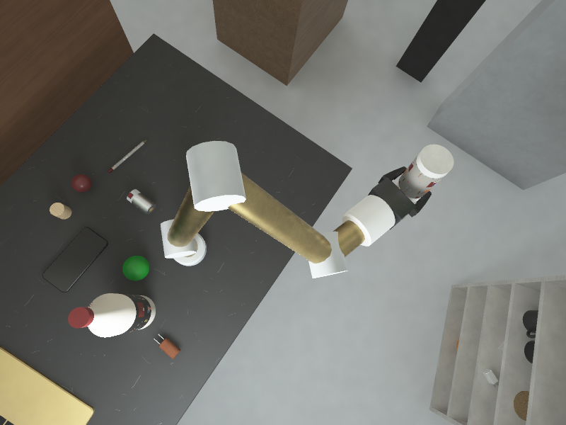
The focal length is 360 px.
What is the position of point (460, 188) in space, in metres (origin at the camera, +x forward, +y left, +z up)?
(1.816, -0.903, 0.121)

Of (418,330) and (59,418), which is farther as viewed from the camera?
(418,330)

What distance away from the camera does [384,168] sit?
180.3 cm

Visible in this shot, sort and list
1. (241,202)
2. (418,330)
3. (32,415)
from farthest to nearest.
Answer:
(418,330), (32,415), (241,202)

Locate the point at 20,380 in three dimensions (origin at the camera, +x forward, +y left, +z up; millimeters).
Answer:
(752, 554, -354)

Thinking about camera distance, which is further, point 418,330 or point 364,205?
point 418,330

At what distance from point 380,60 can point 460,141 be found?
0.618 m

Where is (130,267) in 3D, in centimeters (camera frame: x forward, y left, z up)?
(78.7, 33.6, -12.1)

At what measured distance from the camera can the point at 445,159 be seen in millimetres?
595

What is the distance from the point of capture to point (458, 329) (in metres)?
1.625

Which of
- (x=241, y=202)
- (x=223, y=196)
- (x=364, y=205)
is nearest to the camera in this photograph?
(x=223, y=196)

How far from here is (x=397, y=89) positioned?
1.926 meters

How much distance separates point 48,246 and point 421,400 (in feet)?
5.059

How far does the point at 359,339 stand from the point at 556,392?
2.316 feet

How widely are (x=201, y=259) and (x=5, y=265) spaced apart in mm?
443

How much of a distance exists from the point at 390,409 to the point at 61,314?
4.437 feet

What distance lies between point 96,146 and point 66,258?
0.938 ft

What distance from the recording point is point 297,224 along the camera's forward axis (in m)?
0.512

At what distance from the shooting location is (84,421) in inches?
29.34

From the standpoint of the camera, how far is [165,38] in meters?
1.865

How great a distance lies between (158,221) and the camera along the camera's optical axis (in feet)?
2.866

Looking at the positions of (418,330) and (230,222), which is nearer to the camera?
(230,222)

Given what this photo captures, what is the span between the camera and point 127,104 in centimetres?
94.1
